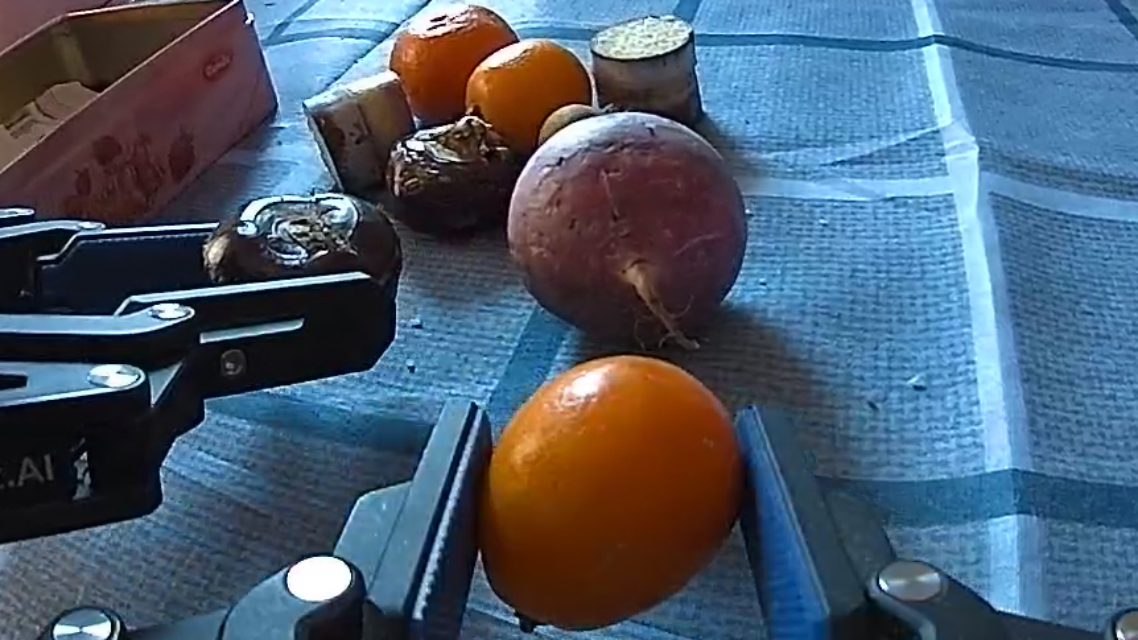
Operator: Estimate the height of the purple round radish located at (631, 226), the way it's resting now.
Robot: 4.6 cm
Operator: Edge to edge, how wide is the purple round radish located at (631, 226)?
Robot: 5.1 cm
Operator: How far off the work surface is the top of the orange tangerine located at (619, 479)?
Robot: 4.9 cm
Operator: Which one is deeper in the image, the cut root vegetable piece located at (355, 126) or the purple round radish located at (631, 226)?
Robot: The cut root vegetable piece
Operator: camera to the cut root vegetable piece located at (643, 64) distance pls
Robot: 24.8 cm
